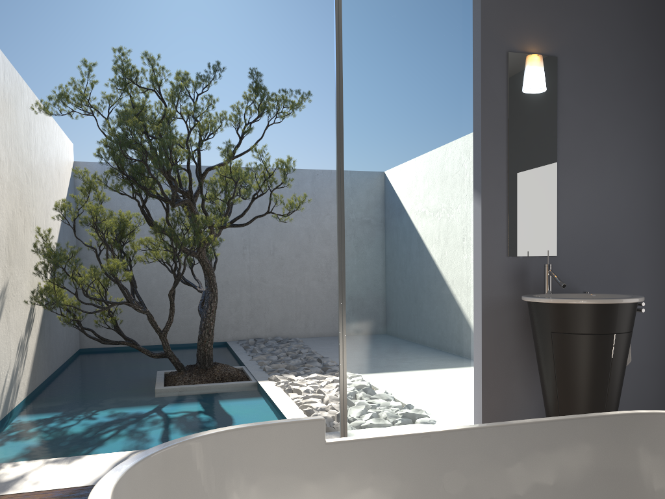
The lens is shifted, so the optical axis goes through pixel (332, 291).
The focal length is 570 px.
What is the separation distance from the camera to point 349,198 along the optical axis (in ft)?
11.3

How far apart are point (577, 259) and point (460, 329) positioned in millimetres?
912

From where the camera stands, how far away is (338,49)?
11.1 ft

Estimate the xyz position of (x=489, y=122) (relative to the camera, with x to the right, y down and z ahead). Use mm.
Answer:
(976, -1046, 3561)

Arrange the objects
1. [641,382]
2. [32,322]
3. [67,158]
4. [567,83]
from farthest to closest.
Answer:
[67,158], [32,322], [641,382], [567,83]

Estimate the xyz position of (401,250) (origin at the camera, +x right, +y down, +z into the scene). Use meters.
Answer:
(0.43, -0.25, 3.56)

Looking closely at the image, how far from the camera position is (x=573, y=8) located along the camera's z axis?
3695 millimetres

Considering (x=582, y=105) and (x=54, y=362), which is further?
(x=54, y=362)

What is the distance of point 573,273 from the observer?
3771 mm

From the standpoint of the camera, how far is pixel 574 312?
306cm

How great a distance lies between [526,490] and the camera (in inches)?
74.3

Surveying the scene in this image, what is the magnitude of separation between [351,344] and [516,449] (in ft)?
5.55

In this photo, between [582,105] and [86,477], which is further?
[582,105]

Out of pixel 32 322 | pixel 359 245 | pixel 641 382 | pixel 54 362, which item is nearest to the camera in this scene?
pixel 359 245

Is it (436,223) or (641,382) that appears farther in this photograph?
(641,382)

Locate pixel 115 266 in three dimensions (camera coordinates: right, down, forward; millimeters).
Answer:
(-1989, -231, 5274)

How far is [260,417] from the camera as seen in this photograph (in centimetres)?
466

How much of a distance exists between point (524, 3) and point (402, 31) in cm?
81

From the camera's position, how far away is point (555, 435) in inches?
75.7

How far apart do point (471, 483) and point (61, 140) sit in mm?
7322

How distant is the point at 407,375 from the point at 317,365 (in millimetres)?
3186

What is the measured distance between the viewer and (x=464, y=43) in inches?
142

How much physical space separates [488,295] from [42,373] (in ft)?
15.6
